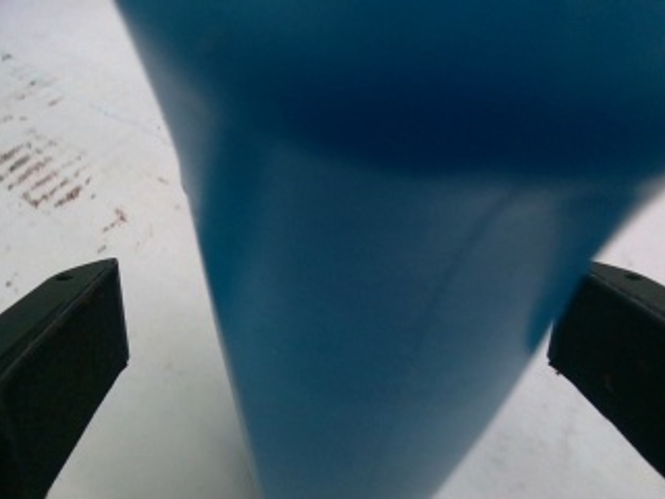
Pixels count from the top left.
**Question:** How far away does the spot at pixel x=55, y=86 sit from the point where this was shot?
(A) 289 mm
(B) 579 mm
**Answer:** (A)

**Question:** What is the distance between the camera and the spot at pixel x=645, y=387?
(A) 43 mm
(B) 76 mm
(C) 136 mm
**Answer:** (B)

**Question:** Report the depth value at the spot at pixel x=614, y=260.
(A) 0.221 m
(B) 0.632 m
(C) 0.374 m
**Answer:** (A)

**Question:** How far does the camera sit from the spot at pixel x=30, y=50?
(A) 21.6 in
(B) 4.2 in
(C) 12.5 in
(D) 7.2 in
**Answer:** (C)

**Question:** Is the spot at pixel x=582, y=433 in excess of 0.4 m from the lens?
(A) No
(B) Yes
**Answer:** (A)

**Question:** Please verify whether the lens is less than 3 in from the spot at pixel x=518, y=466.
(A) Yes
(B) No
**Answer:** (B)

